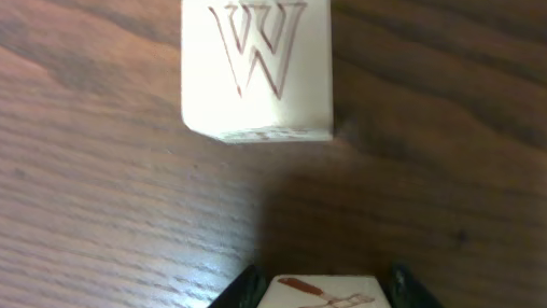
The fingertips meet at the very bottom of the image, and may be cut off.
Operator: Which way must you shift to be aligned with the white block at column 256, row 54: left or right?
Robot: Left.
